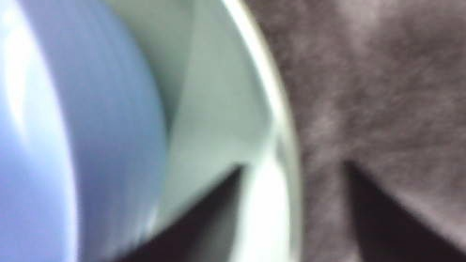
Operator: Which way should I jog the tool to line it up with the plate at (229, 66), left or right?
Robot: left
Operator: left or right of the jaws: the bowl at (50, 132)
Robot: left
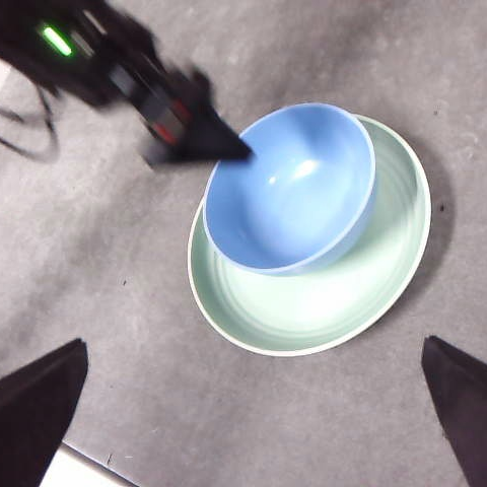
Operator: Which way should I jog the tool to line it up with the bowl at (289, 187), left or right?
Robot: right
